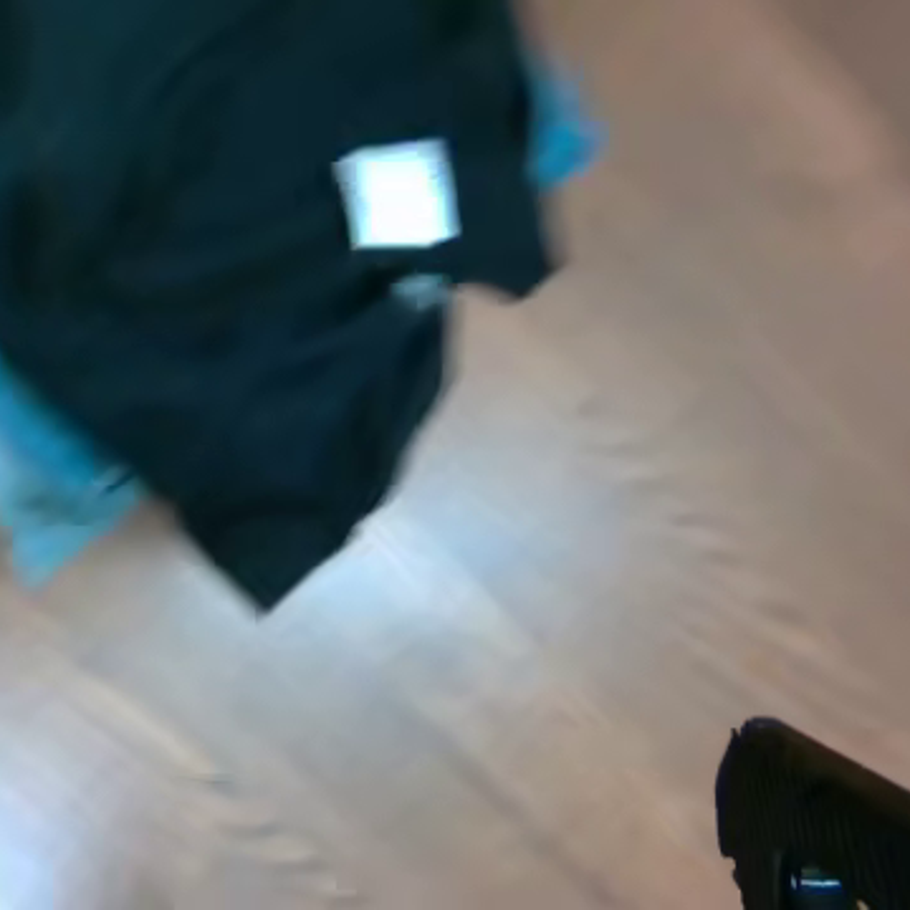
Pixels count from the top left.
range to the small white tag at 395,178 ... 23.6 cm.
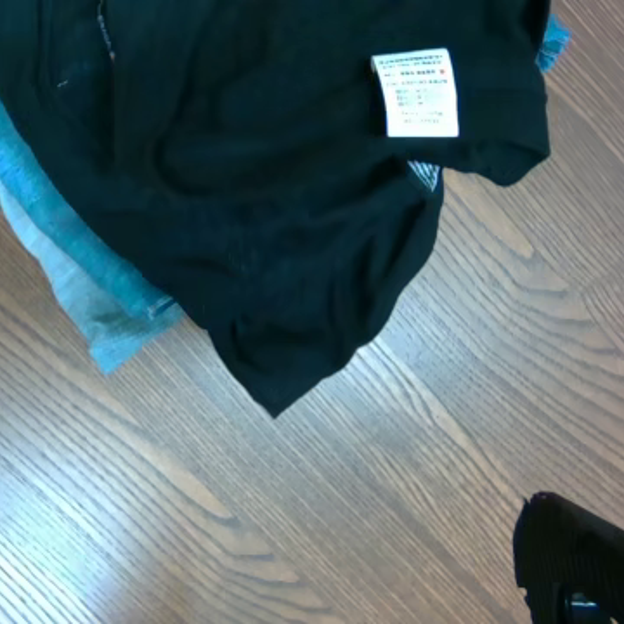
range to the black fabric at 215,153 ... 20.4 cm.
